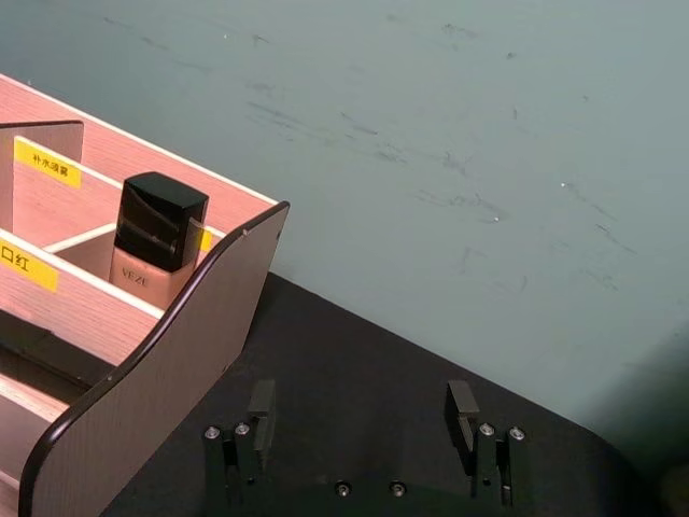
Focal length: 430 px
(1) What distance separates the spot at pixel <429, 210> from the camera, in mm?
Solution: about 417 millimetres
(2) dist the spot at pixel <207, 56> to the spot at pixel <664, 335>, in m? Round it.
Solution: about 0.52 metres
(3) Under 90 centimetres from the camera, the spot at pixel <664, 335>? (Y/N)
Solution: Y
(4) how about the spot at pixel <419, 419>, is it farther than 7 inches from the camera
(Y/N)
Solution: Y
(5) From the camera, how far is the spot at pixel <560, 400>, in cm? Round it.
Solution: about 45 centimetres
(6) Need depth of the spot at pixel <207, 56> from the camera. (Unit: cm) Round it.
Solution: about 43 centimetres
